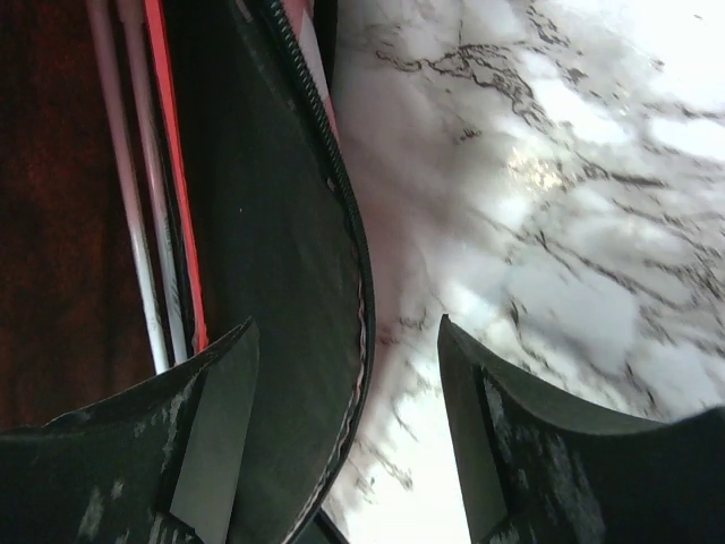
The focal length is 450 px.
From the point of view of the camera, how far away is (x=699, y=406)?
0.124 metres

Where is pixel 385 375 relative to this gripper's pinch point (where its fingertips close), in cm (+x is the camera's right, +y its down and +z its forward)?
(1.6, 3.0, 7.1)

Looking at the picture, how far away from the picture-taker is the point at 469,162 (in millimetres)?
150

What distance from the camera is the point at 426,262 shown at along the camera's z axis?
17.7cm

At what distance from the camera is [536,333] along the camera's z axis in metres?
0.153

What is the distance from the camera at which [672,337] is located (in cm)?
12.3

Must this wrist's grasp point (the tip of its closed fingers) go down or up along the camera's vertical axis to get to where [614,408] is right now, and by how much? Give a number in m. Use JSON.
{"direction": "down", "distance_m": 0.023}

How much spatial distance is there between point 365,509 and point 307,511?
3.9 centimetres

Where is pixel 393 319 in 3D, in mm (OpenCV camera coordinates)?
(13, 20, 202)

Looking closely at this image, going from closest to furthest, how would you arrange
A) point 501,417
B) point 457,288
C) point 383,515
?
point 501,417
point 457,288
point 383,515

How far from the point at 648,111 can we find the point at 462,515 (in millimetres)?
188

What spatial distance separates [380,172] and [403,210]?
0.018 meters

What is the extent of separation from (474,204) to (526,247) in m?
0.023

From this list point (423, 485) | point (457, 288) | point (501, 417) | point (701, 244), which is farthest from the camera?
point (423, 485)

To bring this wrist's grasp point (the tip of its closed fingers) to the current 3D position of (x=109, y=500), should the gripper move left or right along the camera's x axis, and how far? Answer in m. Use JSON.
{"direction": "left", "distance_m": 0.030}

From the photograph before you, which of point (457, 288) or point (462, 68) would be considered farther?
point (457, 288)

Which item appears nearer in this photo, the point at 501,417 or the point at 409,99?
the point at 501,417

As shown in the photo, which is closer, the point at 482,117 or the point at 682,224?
the point at 682,224

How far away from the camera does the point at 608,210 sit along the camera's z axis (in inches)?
4.90

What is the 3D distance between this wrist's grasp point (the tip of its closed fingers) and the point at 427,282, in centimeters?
4.8

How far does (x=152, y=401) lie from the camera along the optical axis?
3.29 inches

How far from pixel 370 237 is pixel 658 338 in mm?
113

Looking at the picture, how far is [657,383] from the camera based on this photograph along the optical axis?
13.0cm

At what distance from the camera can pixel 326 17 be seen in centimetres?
16.6

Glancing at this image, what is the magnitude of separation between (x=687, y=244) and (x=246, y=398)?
127 mm

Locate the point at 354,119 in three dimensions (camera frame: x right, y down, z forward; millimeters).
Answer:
(-5, -63, 180)

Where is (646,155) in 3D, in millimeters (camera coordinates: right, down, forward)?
(73, -31, 114)
